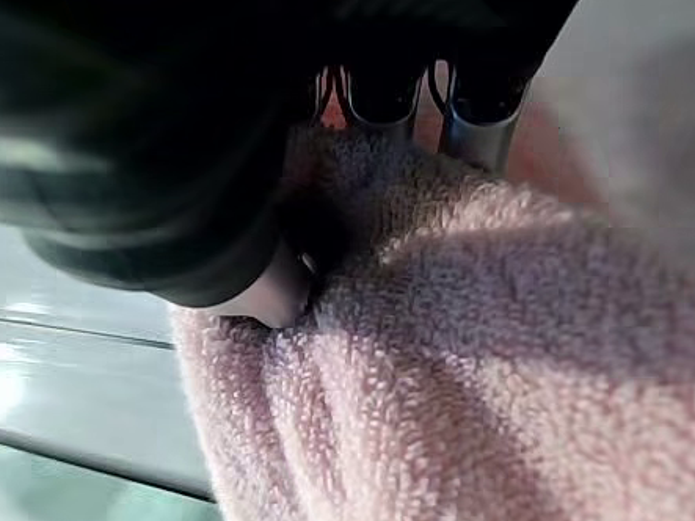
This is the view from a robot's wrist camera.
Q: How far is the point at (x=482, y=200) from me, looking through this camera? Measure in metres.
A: 0.103 m
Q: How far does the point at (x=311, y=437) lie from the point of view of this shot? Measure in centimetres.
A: 9.6 cm
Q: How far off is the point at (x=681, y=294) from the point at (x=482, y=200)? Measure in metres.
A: 0.041 m
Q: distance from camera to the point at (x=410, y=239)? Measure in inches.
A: 4.0 in
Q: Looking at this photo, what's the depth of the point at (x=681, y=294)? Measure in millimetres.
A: 96 mm
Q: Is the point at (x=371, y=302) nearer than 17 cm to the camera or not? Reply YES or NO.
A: YES
